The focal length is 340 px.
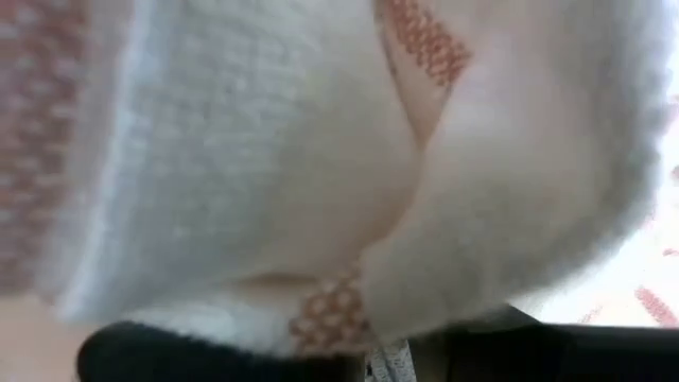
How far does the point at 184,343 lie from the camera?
35mm

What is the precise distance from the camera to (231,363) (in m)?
0.036

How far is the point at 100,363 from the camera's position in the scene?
3.7 centimetres
